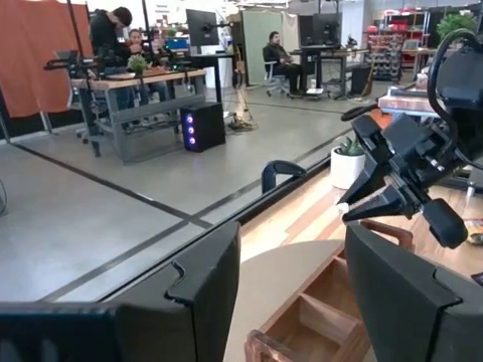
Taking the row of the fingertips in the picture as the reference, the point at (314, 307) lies below it.
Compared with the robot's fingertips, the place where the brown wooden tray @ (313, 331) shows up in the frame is lower.
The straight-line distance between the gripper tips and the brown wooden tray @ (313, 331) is 28 cm.
